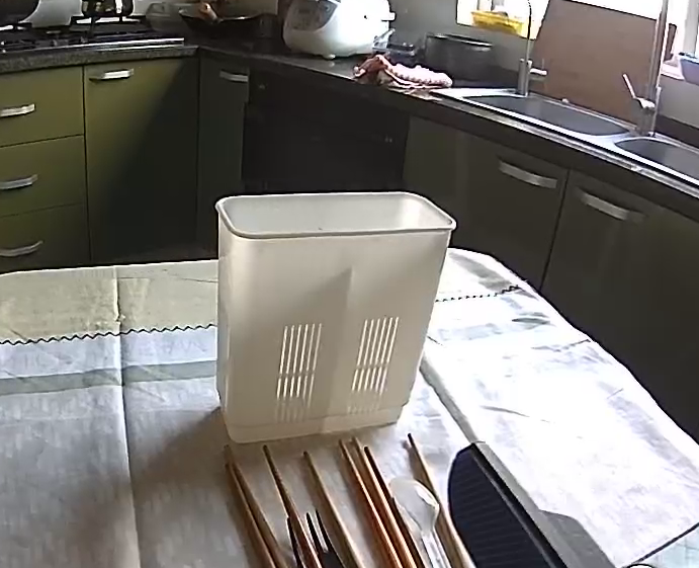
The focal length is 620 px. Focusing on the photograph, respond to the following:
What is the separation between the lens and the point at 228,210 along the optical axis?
38.1 centimetres

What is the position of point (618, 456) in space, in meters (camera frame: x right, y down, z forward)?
(0.222, 0.133, 0.454)

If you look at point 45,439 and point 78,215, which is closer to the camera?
point 45,439

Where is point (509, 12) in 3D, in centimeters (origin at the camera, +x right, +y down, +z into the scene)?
(52.7, -80.5, 174.2)

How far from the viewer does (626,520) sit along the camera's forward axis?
0.39m

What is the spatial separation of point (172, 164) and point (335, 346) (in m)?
1.73

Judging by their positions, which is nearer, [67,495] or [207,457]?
[67,495]

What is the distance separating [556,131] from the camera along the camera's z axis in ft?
3.74

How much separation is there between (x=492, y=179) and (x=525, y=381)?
0.75 meters

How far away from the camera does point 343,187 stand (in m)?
1.54

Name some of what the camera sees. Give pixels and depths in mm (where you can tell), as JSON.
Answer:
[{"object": "clear spoon", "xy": [428, 515]}, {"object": "white slotted utensil holder", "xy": [332, 313], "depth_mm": 381}]

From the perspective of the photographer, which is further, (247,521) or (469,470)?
(247,521)

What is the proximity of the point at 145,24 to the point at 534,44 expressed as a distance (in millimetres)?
1326

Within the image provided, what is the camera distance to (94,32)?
181.2 centimetres

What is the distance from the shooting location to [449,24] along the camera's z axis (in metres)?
1.81

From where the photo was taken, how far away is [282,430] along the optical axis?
41.7 cm

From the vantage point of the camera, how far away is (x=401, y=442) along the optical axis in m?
0.44

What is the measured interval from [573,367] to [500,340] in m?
0.08
